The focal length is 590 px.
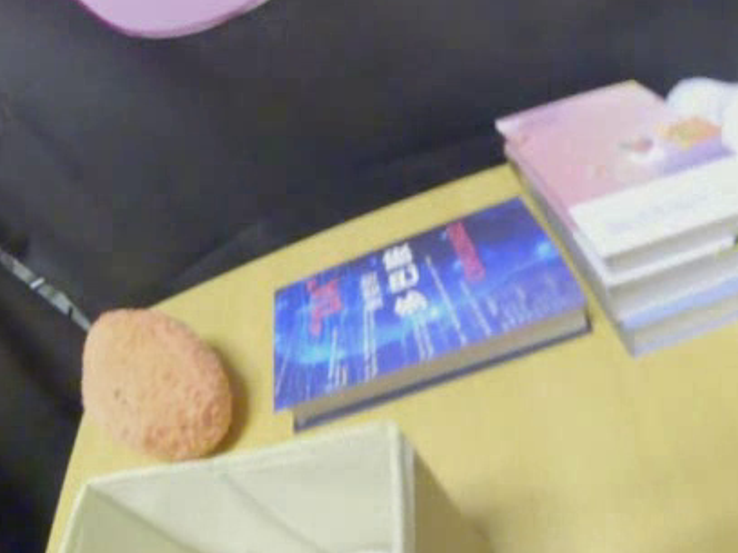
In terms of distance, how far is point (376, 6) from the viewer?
0.614m

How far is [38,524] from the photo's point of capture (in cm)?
63.5

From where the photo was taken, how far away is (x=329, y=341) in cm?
50.5

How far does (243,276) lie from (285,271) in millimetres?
66

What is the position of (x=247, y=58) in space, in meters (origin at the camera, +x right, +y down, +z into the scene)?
(-0.132, -0.303, 0.656)

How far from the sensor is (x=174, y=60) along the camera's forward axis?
64.4 cm

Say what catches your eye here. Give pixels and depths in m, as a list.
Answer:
- blue book (423,305): 0.494 m

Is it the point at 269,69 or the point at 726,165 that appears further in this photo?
the point at 269,69

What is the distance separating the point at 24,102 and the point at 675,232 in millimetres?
721

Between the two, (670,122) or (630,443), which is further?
(670,122)

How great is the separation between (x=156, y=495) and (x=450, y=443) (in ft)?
0.730

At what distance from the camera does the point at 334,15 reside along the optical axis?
0.620 m

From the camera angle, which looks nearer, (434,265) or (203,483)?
(203,483)

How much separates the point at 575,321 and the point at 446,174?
0.395m

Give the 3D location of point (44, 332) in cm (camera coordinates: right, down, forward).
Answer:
(-48.3, 7.7, 79.6)

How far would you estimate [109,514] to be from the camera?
0.964ft

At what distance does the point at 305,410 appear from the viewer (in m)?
0.475

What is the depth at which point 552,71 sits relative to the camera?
678 mm
